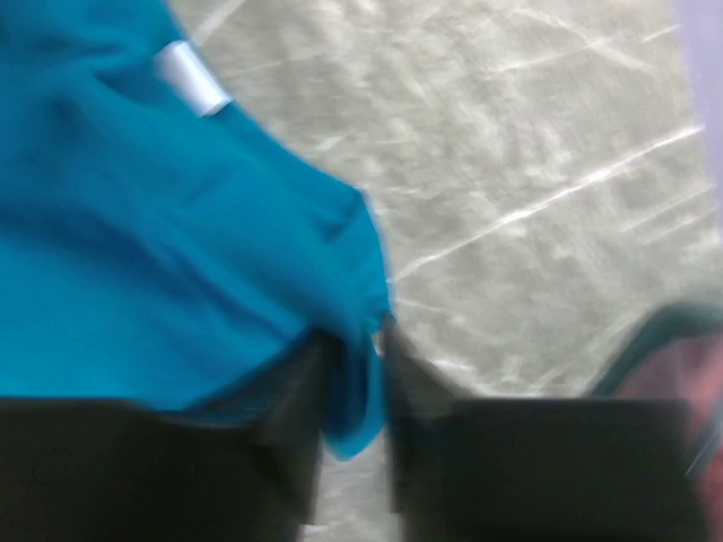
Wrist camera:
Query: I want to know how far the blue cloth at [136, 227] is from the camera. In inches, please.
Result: 6.4 inches from the camera.
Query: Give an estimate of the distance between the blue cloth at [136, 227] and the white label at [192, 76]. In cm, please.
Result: Somewhere around 6.0 centimeters.
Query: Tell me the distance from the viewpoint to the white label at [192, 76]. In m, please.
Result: It's roughly 0.164 meters from the lens.
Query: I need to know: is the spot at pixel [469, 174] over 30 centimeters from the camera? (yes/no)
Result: no
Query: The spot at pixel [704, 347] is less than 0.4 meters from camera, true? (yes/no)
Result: yes
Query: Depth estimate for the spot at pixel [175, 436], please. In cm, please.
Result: Roughly 4.6 centimeters from the viewpoint.
